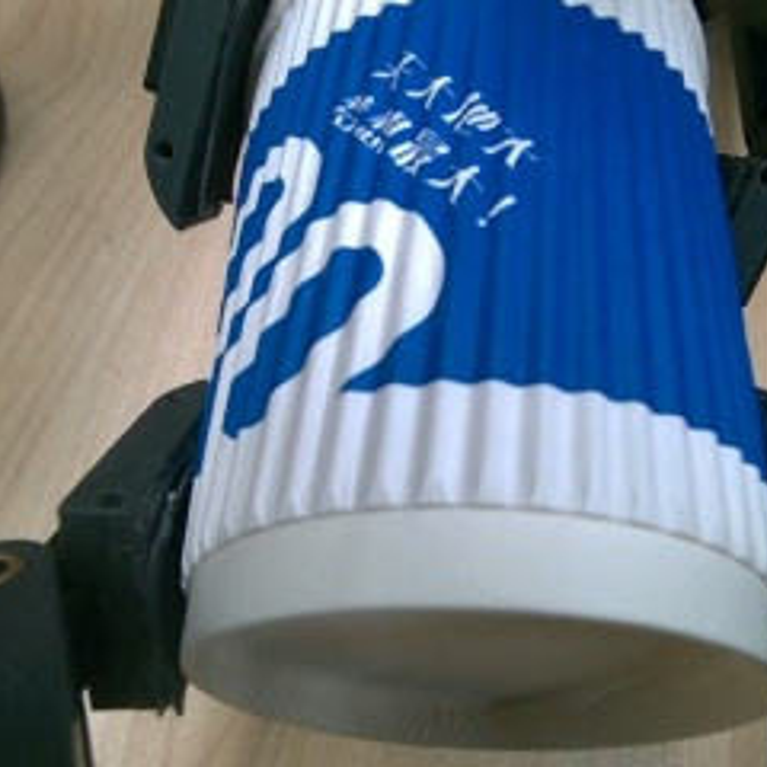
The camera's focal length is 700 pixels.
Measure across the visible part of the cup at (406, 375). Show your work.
Real span ≈ 5.1 cm
Endpoints: (212, 375), (749, 375)
Apparent span = 749 - 212 = 537 px
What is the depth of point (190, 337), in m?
0.176
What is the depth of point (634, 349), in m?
0.058
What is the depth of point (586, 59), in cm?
6.8
